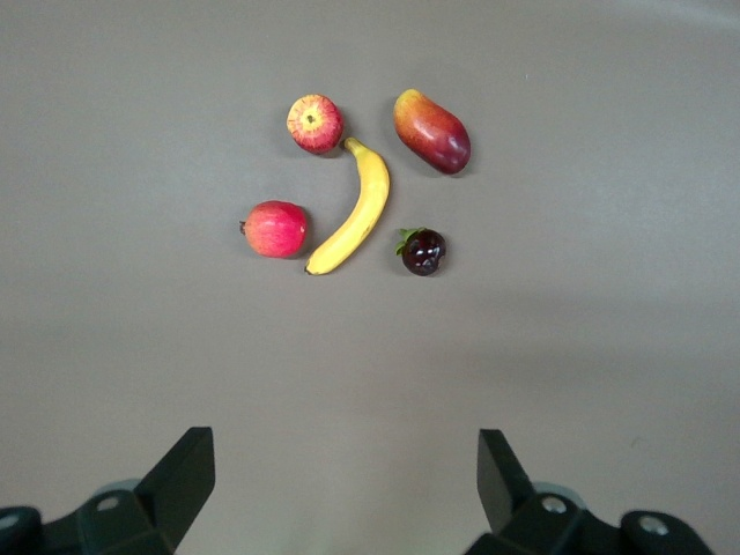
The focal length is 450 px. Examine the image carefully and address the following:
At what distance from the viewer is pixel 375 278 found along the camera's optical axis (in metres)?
0.633

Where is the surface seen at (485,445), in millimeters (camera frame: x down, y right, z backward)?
(52, 35, -141)

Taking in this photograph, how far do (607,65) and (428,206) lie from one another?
0.963 ft

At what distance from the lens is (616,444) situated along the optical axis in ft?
2.082

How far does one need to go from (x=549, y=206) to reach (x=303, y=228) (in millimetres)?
332

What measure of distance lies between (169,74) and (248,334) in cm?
38.1

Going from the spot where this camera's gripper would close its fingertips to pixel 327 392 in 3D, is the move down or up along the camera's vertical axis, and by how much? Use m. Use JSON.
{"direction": "down", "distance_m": 0.099}

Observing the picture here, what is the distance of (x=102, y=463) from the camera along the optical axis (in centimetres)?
69.6

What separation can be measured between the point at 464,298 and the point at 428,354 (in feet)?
0.309

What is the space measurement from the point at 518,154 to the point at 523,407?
1.160 feet

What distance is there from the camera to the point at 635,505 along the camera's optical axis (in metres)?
0.643

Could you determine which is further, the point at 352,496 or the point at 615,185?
the point at 352,496

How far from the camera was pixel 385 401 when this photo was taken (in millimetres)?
652

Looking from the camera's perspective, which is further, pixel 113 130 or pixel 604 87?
pixel 113 130

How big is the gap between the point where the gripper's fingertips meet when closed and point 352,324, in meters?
0.479

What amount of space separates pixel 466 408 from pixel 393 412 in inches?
4.14

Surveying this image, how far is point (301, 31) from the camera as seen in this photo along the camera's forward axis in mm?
602

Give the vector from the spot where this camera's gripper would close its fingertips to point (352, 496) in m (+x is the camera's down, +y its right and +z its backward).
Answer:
(0.261, -0.022, -0.510)

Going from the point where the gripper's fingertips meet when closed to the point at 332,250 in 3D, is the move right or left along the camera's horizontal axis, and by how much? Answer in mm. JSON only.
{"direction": "left", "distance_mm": 44}

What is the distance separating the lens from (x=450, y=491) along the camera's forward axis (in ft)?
2.171

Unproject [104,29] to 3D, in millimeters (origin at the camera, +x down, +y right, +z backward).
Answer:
(-352, -374, -618)

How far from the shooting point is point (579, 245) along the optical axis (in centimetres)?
60.7

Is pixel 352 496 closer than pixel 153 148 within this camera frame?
No

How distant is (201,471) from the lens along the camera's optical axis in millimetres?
143

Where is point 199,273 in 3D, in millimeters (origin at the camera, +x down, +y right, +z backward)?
(-13, -253, -649)
